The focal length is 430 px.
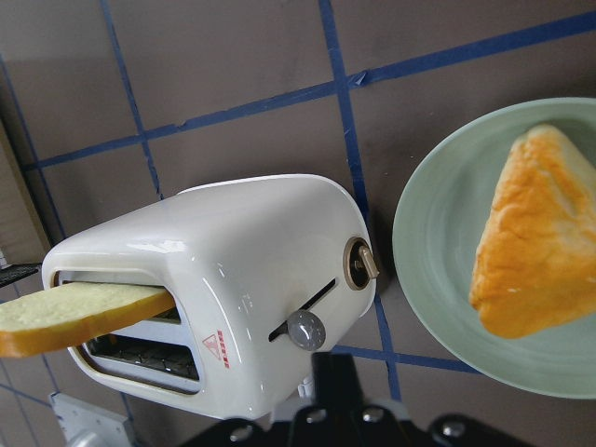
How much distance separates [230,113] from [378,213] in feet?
0.537

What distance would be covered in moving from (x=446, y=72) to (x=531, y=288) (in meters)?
0.147

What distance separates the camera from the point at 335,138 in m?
0.345

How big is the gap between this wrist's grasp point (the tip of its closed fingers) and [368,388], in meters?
0.281

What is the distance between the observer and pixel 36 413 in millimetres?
967

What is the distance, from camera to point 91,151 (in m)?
0.525

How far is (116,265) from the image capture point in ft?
0.909

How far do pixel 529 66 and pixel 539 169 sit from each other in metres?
0.067

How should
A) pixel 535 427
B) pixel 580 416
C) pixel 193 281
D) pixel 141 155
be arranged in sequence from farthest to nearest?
pixel 141 155 > pixel 535 427 > pixel 580 416 > pixel 193 281

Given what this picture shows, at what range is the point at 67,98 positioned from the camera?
0.516m

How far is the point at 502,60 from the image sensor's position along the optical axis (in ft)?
0.869

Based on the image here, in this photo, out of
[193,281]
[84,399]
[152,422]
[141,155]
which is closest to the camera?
[193,281]

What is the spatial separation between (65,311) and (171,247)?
6.9 centimetres

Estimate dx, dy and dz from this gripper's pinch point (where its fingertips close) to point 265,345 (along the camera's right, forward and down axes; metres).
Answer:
(-0.032, 0.078, 0.009)

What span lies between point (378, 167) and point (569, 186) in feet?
0.437

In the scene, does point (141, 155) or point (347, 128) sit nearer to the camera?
point (347, 128)

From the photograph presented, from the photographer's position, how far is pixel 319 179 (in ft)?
1.125

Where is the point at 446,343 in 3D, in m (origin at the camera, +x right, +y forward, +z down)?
(0.107, 0.322, 0.092)

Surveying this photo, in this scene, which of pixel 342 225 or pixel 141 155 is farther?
pixel 141 155

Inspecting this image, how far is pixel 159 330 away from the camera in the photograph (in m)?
0.279

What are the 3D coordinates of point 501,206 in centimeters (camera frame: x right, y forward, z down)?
(12.0, 26.0, -0.9)

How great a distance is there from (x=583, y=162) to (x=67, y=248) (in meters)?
0.347

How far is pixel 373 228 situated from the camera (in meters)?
0.354

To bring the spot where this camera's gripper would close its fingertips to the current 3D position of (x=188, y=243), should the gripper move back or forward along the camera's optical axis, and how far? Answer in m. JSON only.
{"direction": "forward", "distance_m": 0.083}

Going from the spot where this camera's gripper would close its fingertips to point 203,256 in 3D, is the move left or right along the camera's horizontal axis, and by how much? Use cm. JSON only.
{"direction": "left", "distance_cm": 6.5}

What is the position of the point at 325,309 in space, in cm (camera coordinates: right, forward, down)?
(1.5, 28.8, 6.0)

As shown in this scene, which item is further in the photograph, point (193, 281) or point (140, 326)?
point (140, 326)
